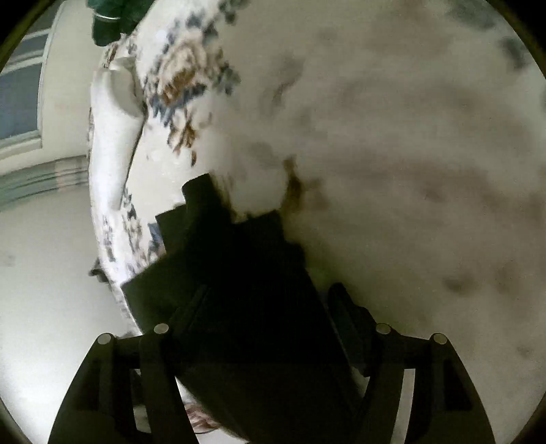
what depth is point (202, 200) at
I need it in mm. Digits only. 150
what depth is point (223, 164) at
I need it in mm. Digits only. 144
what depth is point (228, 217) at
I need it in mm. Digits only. 147
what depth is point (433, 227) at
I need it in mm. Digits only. 72
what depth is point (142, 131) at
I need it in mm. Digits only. 236
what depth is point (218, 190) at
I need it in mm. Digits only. 151
